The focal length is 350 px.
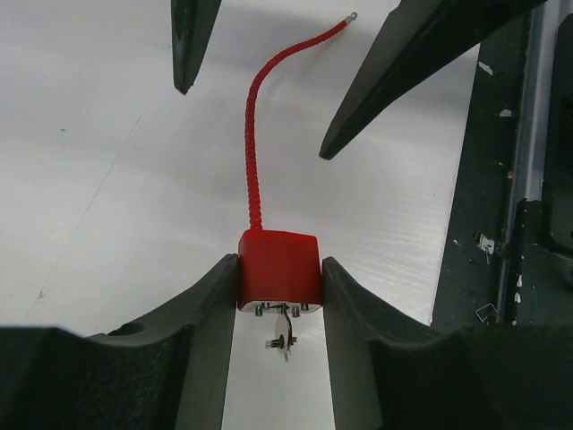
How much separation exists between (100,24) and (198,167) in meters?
0.184

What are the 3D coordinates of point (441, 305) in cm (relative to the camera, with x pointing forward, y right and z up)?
(22.0, 9.7, -5.4)

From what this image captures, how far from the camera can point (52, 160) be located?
260 millimetres

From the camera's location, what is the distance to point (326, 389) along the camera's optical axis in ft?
0.634

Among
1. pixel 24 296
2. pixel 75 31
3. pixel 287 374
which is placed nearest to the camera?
pixel 287 374

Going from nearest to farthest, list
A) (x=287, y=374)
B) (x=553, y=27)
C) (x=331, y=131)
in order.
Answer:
(x=331, y=131) → (x=287, y=374) → (x=553, y=27)

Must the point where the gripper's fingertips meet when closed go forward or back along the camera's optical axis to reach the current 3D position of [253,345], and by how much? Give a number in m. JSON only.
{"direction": "forward", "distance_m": 0.055}

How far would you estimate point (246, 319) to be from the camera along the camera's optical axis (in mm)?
209

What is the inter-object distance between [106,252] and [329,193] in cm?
15.4

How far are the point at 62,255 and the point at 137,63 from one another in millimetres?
169

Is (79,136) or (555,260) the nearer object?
(555,260)

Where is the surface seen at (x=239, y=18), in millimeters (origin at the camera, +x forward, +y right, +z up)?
(302, -43, 177)

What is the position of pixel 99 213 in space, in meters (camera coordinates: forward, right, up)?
(0.241, -0.132, 0.004)

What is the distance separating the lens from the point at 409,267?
21.6 centimetres

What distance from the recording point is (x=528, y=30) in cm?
30.2

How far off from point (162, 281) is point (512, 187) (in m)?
0.250

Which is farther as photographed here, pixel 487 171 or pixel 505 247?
pixel 487 171

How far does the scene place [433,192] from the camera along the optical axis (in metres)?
0.233

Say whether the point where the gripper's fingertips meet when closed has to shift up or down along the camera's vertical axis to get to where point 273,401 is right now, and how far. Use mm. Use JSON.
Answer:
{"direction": "down", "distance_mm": 83}

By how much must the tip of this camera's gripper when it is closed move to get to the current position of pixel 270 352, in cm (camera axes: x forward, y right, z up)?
(5.3, -0.7, -5.8)

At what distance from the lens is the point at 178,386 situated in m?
0.061

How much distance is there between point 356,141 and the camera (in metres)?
0.250

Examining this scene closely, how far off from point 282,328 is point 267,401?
3.21 inches

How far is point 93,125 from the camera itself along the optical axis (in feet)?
0.883

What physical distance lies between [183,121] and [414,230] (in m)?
0.186

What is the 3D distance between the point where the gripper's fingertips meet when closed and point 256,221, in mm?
21

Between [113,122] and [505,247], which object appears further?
[113,122]
